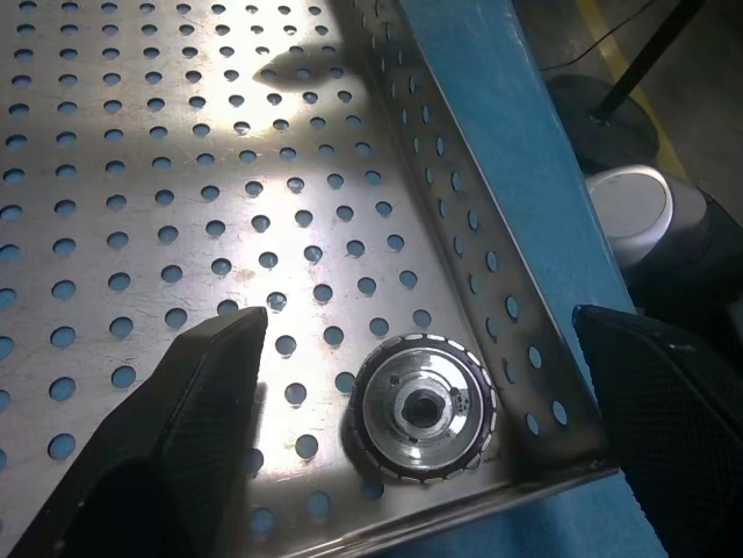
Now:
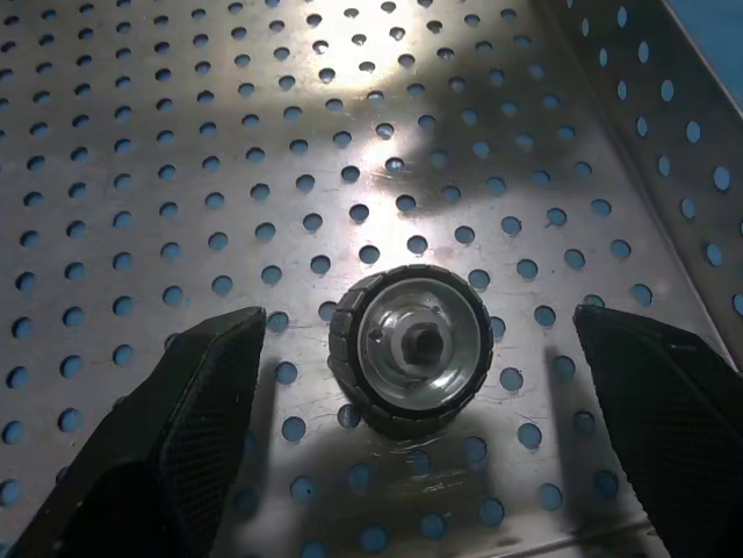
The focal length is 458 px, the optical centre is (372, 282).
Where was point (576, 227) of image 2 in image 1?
[372, 258]
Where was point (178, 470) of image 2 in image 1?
on the gripper
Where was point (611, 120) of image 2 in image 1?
[411, 169]
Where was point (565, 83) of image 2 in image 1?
[378, 135]
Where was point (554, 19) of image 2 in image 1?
[374, 82]
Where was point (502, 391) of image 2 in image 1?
[286, 405]
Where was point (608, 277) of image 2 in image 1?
[396, 303]
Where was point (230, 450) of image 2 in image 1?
on the gripper
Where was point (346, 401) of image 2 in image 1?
hidden
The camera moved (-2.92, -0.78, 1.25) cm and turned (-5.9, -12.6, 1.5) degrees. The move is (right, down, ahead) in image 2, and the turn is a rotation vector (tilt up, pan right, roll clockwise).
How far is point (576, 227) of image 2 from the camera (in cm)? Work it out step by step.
Same point in image 1: (372, 258)
Lens distortion: small
With the camera's turn undone = (372, 258) rotated by (5.9, 12.6, -1.5) degrees = (474, 208)
Shift in x = 474 - 576 = -102 px
Pixels from centre = 474 - 372 = 102 px
Depth = (focal length × move right - pixels from centre × move ahead) / shift = (458 × (-2.92) - 102 × 1.25) / (-102) = (-1337.36 - 127.5) / (-102) = -1464.86 / (-102) = 14.4 cm
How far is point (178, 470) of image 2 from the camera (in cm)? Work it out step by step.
Same point in image 1: it moves with the camera, so can't triangulate
Depth by eye ≈ 6.2 cm
